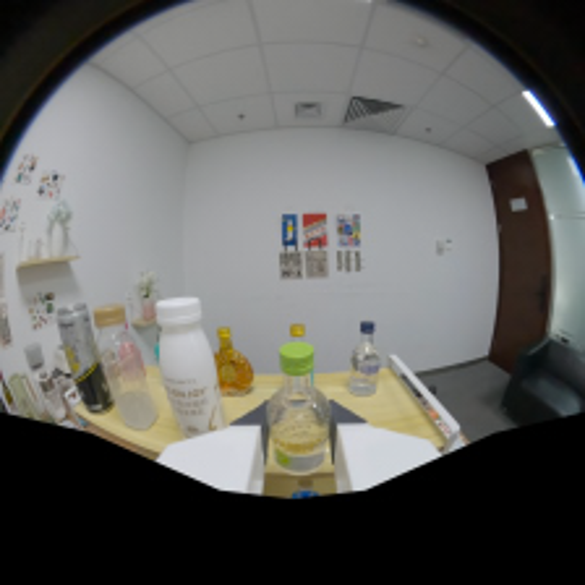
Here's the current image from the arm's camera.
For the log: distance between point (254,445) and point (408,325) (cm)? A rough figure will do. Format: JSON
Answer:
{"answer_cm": 226}
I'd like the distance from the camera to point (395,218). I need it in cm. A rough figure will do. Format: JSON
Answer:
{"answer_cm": 187}
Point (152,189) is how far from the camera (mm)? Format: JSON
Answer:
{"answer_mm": 1368}
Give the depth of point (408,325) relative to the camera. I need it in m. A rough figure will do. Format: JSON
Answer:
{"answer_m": 2.01}
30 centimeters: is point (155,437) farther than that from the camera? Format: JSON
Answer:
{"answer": false}
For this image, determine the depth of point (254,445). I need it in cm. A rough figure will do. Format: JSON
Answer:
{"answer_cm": 8}
